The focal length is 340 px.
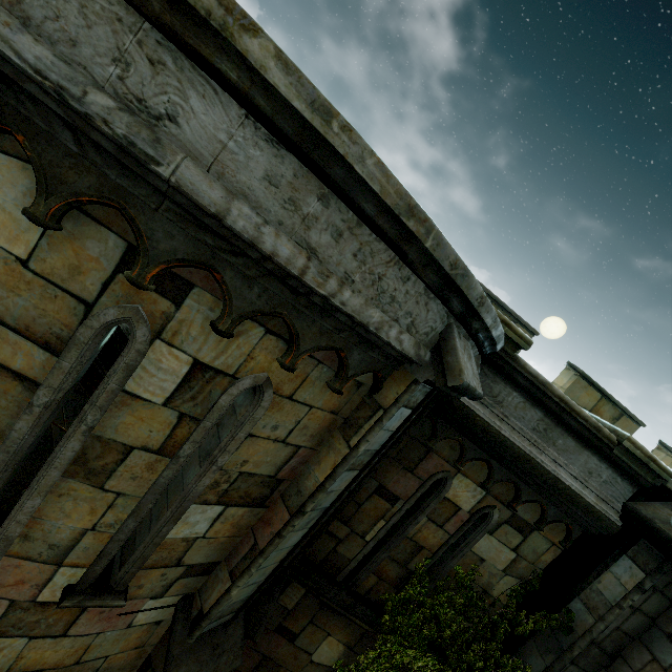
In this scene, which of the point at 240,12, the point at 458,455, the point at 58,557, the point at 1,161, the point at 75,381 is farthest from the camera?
the point at 458,455

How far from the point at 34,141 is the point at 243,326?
1.48 metres

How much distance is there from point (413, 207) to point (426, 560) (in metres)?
5.16

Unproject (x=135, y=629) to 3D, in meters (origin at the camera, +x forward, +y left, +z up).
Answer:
(3.58, 2.13, -3.13)

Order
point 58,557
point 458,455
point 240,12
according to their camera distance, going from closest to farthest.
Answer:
point 240,12 < point 58,557 < point 458,455

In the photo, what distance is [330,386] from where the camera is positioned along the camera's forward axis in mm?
2951

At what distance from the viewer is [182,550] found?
3299mm

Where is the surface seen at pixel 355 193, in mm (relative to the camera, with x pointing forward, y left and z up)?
(1965, -114, 832)

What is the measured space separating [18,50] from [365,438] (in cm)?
335

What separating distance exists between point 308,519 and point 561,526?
4.33 metres

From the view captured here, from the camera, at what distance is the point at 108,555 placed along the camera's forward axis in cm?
286

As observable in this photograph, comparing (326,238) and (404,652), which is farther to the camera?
(404,652)

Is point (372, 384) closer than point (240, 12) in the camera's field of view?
No

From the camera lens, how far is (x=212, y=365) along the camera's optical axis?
2.47 m

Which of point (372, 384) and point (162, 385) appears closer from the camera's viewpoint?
point (162, 385)

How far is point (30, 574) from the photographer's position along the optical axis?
2.72m

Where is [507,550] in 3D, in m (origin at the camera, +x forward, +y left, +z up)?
(5.39, -2.76, -3.45)

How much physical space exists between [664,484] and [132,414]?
7.02 m

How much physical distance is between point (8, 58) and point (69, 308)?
4.08ft

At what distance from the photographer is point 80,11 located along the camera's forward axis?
1.52 metres

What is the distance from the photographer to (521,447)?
471 centimetres

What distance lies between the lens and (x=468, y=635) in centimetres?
553

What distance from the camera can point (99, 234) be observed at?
6.60 ft
